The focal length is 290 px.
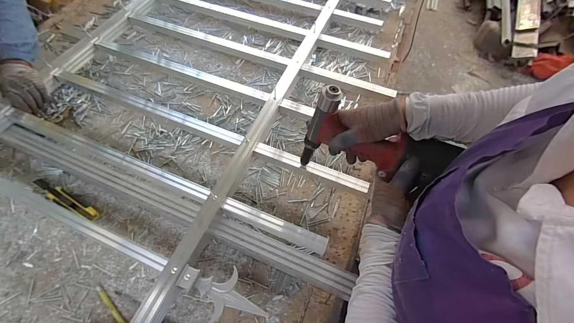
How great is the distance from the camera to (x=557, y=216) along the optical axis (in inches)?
5.96

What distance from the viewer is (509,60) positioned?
1829 mm

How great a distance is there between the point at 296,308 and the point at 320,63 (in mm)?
669

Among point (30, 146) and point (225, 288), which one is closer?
point (225, 288)

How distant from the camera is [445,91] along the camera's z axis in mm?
1821

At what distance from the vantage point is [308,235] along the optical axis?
0.511 meters

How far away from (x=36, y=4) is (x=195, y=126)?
1841mm

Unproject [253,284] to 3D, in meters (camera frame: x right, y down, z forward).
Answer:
(-0.062, 0.226, 0.529)

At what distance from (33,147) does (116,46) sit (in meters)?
0.326

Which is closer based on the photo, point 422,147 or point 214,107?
point 422,147

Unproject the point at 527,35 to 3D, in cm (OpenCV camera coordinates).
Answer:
(145.3, -76.4, 173.8)

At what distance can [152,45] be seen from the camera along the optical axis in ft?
2.864

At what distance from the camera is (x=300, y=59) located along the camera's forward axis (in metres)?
0.746

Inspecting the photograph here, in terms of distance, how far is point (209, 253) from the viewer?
1.822ft

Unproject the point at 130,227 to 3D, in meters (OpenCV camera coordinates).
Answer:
(-0.311, 0.132, 0.573)

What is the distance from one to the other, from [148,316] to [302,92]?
620 mm

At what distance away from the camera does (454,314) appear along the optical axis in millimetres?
196

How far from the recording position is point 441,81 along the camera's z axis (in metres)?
1.822

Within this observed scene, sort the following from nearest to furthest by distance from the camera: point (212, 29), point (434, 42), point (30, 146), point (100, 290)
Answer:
point (100, 290) → point (30, 146) → point (212, 29) → point (434, 42)

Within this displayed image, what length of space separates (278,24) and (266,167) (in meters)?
0.442

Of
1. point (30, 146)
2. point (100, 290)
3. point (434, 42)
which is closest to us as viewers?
point (100, 290)

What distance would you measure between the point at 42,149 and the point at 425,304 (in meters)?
0.750

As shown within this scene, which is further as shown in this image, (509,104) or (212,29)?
(212,29)
